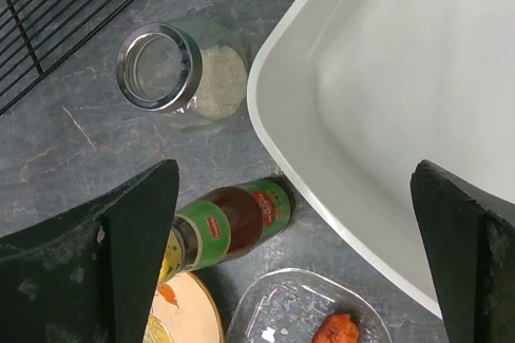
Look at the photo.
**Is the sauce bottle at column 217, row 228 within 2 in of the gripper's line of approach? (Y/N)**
N

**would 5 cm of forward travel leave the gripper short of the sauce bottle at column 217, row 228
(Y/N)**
N

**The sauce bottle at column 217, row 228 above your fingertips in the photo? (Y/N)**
N

